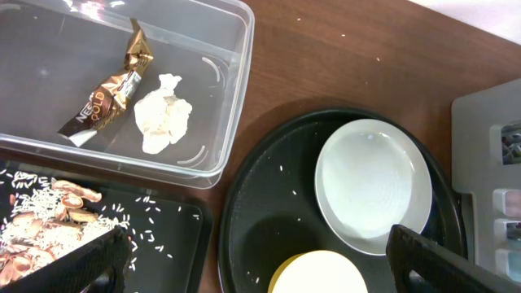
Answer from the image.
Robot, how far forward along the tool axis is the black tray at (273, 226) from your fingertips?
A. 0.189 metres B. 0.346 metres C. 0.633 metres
A.
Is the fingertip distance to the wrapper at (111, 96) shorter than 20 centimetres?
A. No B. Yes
A.
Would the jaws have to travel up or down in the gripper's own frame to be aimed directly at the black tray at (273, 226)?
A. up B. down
B.
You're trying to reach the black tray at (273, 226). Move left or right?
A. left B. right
B.
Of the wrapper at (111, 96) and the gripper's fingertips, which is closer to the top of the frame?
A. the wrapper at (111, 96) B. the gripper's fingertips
A.
